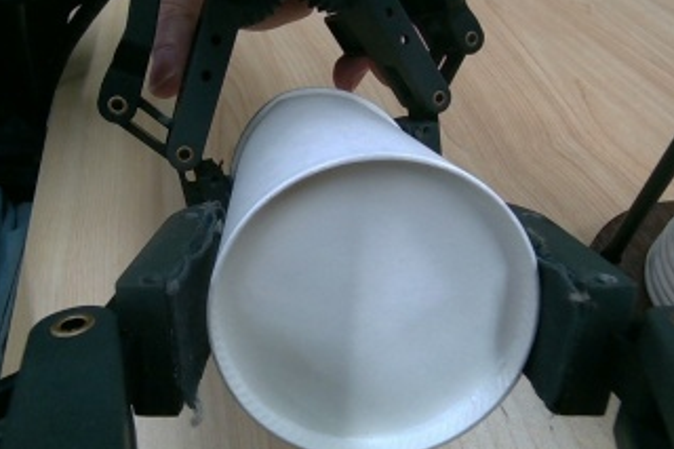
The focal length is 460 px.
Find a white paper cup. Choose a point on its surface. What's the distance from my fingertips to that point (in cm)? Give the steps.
Where the fingertips would meet: pixel (351, 237), depth ≈ 11.2 cm
White paper cup: pixel (373, 304), depth ≈ 7.5 cm
Forward = object depth − fingertip depth = 7.5 − 11.2 = -3.7 cm
Right of the fingertips ≈ 0.1 cm
Down from the fingertips ≈ 0.9 cm
Total distance = √(forward² + right² + down²) = √((-3.7)² + 0.1² + 0.9²) = 3.8 cm
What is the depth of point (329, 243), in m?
0.073
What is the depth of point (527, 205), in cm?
23.8
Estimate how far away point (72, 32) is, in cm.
34.5
